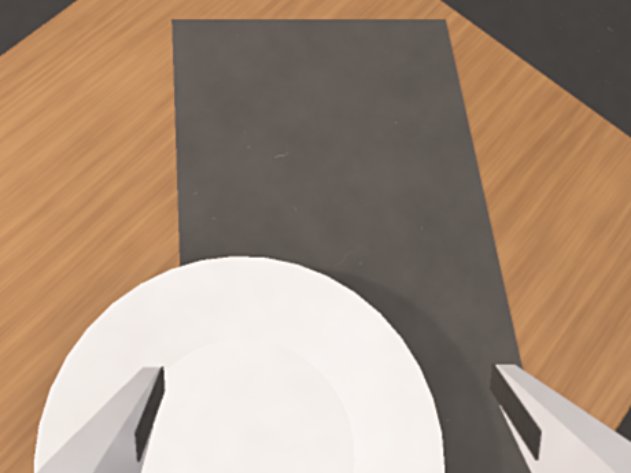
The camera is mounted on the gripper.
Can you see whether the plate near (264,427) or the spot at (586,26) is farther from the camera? the spot at (586,26)
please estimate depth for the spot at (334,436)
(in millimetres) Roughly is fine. ~430mm
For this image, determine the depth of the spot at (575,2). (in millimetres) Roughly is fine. ~1513mm
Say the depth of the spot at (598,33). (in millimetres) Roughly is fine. ~1486mm
